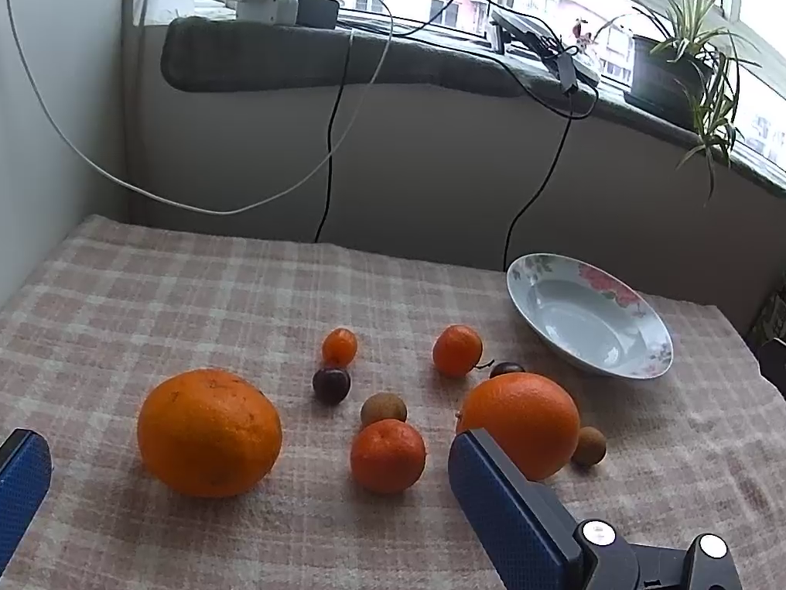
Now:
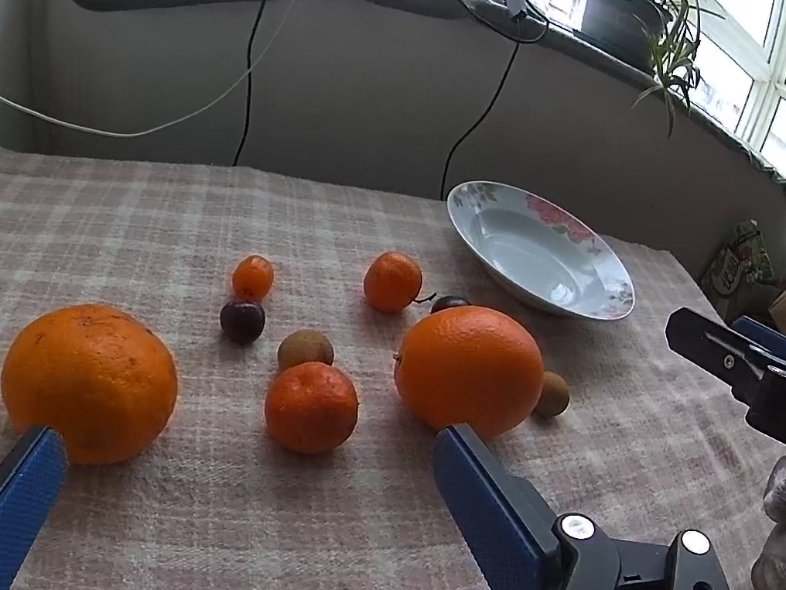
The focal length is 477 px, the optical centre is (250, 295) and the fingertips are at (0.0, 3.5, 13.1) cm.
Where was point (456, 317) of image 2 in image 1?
[507, 382]
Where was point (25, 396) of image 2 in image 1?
[163, 443]
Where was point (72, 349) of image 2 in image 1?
[204, 406]
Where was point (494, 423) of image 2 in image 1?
[536, 471]
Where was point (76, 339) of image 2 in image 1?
[206, 398]
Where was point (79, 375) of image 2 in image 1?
[210, 427]
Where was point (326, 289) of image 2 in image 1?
[400, 357]
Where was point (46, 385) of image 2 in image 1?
[183, 434]
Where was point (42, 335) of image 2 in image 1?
[177, 394]
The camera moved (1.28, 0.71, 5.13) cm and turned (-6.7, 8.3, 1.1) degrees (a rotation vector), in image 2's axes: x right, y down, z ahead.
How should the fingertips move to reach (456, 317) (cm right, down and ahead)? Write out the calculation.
In image 1: (507, 382)
Lens distortion: too large to triangulate
Depth ≈ 20.7 cm
Right of the camera ≈ 9.6 cm
Down from the camera ≈ 1.0 cm
From the fingertips = (right, down, depth) − fingertips = (9.6, 1.0, 20.7) − (0.0, 3.5, 13.1) = (9.6, -2.5, 7.6) cm
Is that point where the fingertips would close? no
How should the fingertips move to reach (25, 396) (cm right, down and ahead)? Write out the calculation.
In image 1: (163, 443)
Lens distortion: too large to triangulate
Depth ≈ 15.7 cm
Right of the camera ≈ -8.2 cm
Down from the camera ≈ 3.7 cm
From the fingertips = (right, down, depth) − fingertips = (-8.2, 3.7, 15.7) − (0.0, 3.5, 13.1) = (-8.2, 0.2, 2.6) cm
Is that point where the fingertips would close? no
